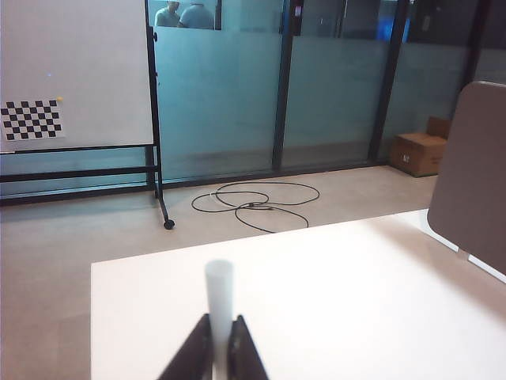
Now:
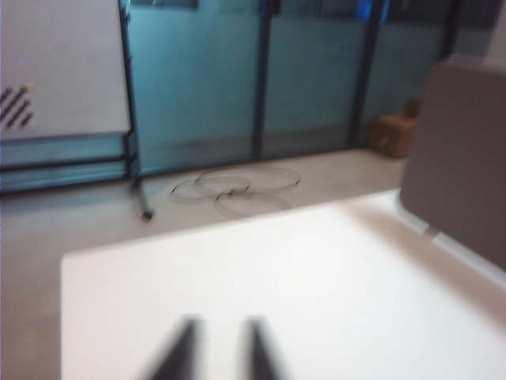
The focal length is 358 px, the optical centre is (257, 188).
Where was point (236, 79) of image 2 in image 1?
[257, 95]
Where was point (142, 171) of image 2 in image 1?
[163, 182]
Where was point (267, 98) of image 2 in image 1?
[288, 114]
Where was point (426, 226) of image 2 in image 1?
[457, 247]
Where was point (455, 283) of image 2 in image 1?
[486, 307]
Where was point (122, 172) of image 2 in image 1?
[144, 182]
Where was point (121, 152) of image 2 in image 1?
[143, 163]
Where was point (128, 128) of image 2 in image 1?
[151, 141]
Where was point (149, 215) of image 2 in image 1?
[169, 225]
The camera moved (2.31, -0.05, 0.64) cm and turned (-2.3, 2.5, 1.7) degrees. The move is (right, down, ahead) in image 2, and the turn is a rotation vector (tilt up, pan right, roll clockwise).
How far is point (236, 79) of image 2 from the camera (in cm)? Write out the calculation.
In image 1: (257, 95)
Lens distortion: small
Corrected for the turn = (257, 95) rotated by (2.3, -2.5, -1.7) degrees = (238, 80)
Shift in x = 238 - 236 = 2 px, too small to triangulate
Depth ~ 270.7 cm
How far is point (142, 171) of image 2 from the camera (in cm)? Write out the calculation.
In image 1: (163, 182)
Lens distortion: small
Corrected for the turn = (163, 182) rotated by (2.3, -2.5, -1.7) degrees = (146, 171)
Shift in x = 146 - 142 = 4 px, too small to triangulate
Depth ~ 259.2 cm
